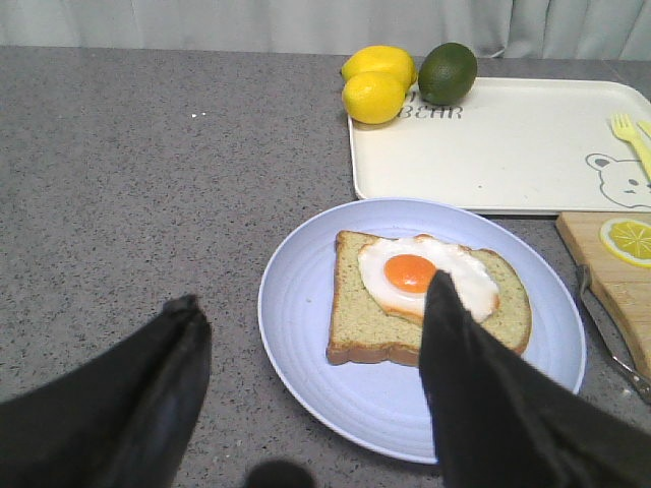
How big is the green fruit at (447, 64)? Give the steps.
True size ≈ 7.2 cm
Opposite edges: (447, 43), (447, 104)
Apparent size = 104 - 43 = 61 px
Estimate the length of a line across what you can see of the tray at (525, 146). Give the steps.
True size ≈ 31.3 cm
Opposite edges: (351, 145), (629, 145)
Apparent size = 629 - 351 = 278 px
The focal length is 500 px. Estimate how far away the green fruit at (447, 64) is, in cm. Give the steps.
Depth = focal length × true size / apparent size = 500 × 7.2 / 61 = 59.0 cm
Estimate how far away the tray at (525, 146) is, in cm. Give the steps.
Depth = focal length × true size / apparent size = 500 × 31.3 / 278 = 56.3 cm
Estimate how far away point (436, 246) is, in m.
0.391
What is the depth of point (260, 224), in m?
0.451
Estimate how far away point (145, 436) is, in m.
0.080
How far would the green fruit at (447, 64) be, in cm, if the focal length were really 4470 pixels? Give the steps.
Depth = focal length × true size / apparent size = 4470 × 7.2 / 61 = 527.6 cm
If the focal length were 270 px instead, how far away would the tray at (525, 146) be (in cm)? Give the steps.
Depth = focal length × true size / apparent size = 270 × 31.3 / 278 = 30.4 cm
